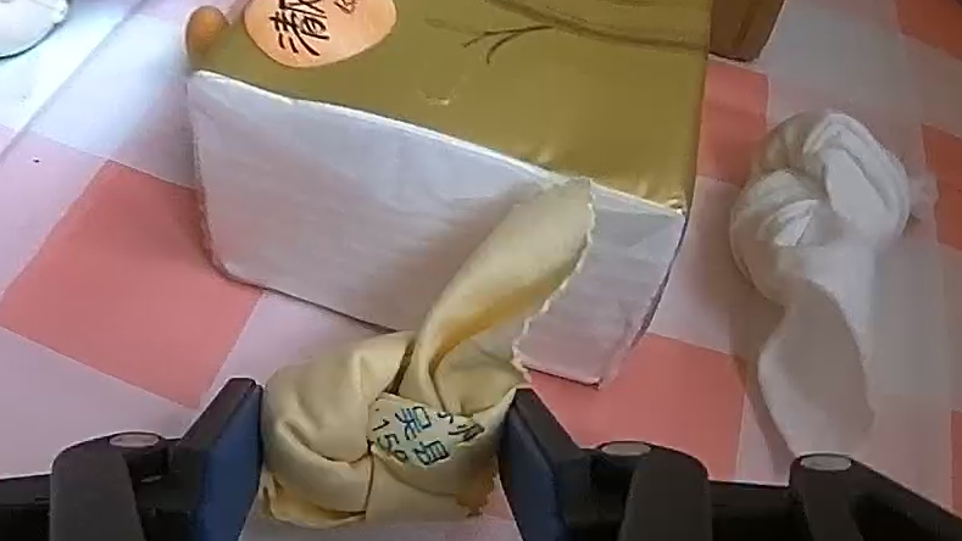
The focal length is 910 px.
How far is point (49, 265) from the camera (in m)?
0.205
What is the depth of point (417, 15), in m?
0.178
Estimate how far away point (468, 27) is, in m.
0.176
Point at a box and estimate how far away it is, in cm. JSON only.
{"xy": [491, 27], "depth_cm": 17.7}
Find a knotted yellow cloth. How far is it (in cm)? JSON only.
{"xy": [384, 428], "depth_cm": 13.1}
